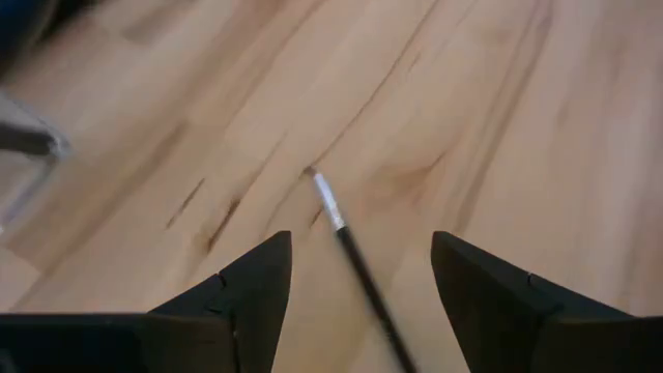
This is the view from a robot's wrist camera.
### How much larger is the depth of the surface at 407,26 than that of the surface at 121,250 (cm)?
5.5 centimeters

### From where this photo was taken, how far away is the surface at 350,174 (cm)?
16.2 centimeters

### Which is farther out, the surface at 164,298 or the surface at 498,50?
The surface at 498,50

### Estimate, in the real 3D scene, the distance from the surface at 407,26 to the surface at 350,174. [cm]
10.3 centimeters

### Please report the distance between the lens and the surface at 149,248. [cm]
14.5 centimeters

